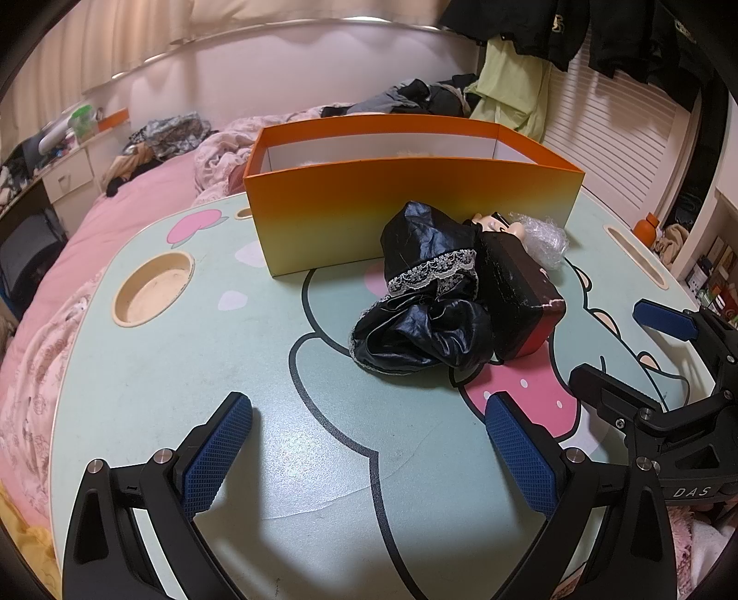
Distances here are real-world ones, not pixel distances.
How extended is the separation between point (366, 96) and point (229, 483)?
4.869 ft

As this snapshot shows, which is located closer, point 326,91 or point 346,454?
point 346,454

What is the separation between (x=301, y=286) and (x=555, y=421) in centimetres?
15.3

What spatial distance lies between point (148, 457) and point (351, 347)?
0.114m

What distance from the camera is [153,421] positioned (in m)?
0.100

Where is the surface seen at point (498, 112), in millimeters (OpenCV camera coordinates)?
(483, -760, 793)

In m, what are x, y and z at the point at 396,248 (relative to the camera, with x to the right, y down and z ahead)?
(0.011, -0.029, 0.122)

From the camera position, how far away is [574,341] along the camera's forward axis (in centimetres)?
13.4

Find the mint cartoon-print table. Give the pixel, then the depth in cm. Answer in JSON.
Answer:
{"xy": [231, 369], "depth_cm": 12.4}

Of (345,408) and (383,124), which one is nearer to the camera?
(345,408)

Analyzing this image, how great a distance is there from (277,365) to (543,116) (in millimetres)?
1166

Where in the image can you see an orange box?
[406,199]

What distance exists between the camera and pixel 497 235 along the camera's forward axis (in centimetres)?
12.8

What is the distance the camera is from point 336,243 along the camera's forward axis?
15.9 cm

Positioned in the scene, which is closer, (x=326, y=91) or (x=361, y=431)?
(x=361, y=431)

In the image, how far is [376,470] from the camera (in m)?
0.098

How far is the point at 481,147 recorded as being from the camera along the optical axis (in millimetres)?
241

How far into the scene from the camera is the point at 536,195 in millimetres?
164

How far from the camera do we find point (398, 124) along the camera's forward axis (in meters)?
0.213
